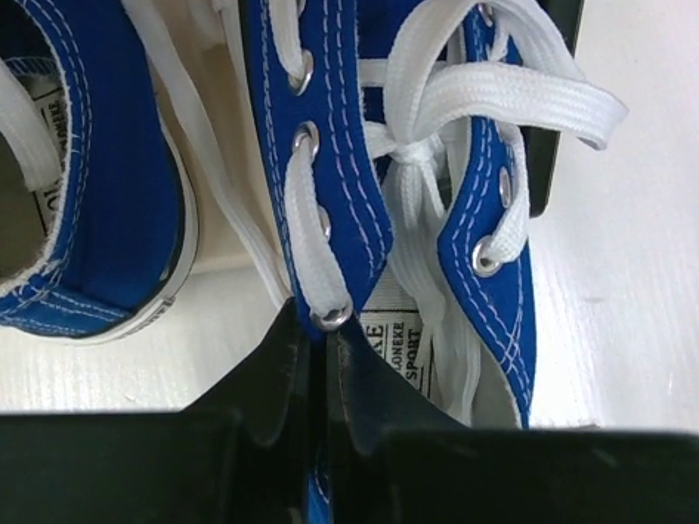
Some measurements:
farther target (the point at (x=272, y=331), the point at (x=16, y=402)): The point at (x=16, y=402)
less depth (the point at (x=485, y=6) vs the point at (x=501, y=371)): The point at (x=485, y=6)
distance camera to the point at (x=327, y=200): 11.5 centimeters
camera-to-point at (x=426, y=183) distance: 12.8 centimeters
depth reading for the point at (x=152, y=33): 14.4 centimeters
